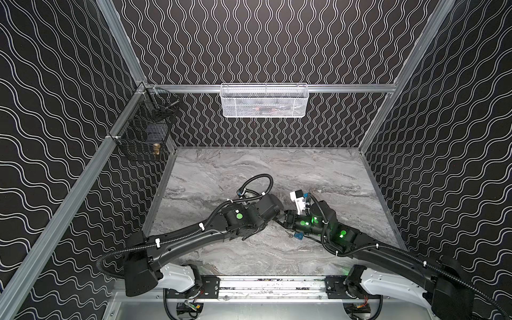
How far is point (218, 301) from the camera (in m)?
0.734
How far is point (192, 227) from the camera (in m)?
0.470
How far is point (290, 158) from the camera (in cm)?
117.7
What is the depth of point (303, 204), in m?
0.702
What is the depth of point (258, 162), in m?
1.151
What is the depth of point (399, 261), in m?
0.479
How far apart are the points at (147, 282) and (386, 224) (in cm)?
97.0
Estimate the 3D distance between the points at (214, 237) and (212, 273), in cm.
42.5
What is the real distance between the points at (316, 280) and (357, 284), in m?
0.183
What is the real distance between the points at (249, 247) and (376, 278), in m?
0.470
